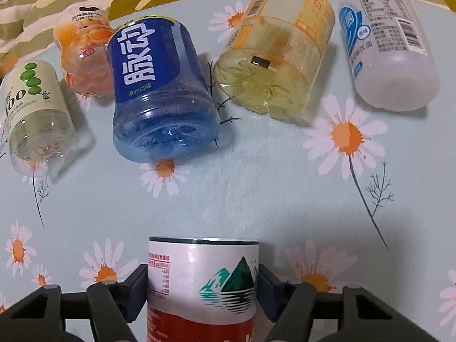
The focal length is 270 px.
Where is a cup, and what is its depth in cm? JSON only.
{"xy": [202, 283], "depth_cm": 10.4}
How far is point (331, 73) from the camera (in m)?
0.154
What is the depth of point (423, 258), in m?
0.126
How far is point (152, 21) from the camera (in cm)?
13.6
